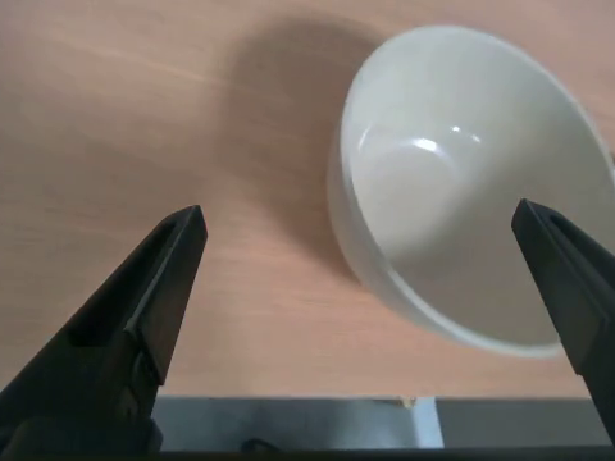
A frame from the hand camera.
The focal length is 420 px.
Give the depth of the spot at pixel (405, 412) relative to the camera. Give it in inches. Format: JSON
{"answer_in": 39.2}
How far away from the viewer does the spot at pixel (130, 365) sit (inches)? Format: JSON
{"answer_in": 3.2}
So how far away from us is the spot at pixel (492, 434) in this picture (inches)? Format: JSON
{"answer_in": 28.6}
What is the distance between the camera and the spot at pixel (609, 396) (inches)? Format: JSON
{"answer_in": 3.2}
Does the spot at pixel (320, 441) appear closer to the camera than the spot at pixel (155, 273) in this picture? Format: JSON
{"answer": false}
